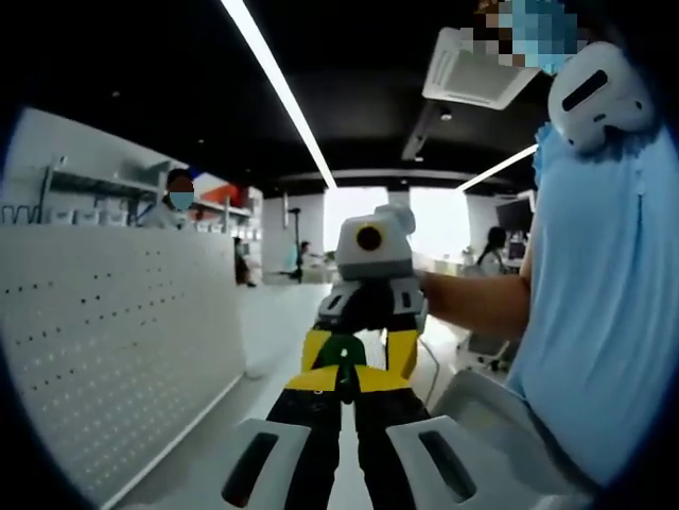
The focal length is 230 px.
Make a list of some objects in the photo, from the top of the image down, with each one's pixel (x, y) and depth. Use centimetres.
metal shelf: [198, 204]; 285.2 cm
black monitor: [515, 216]; 196.8 cm
black monitor: [516, 250]; 200.7 cm

